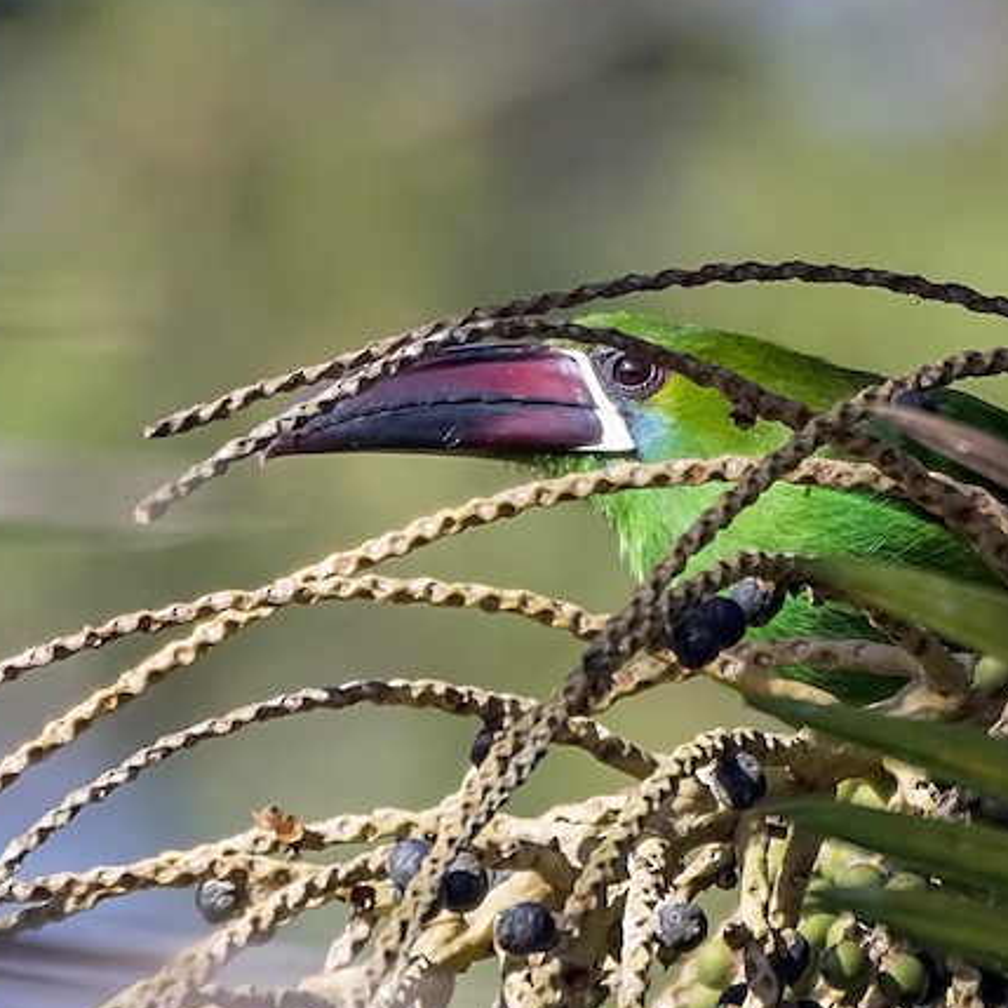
Estimate depth: the bird at x=666, y=426. [cm] No need to be exact. -> around 100 cm
